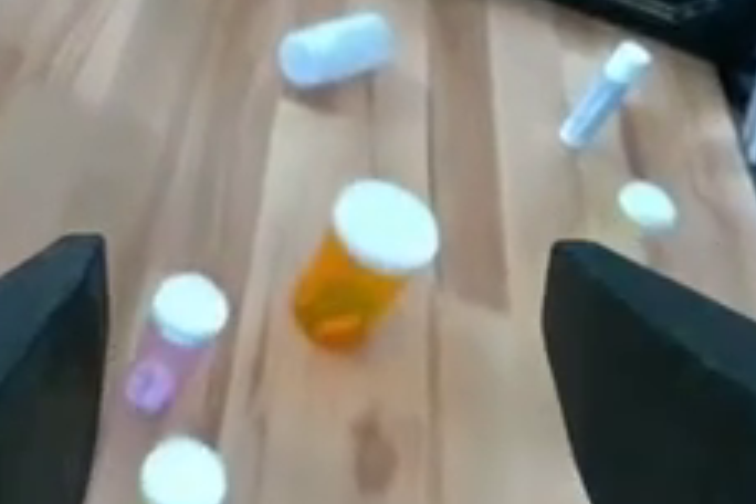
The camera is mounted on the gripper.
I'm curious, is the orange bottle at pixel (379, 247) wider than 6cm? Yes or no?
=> No.
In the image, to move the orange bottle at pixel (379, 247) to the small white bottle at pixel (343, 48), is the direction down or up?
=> up
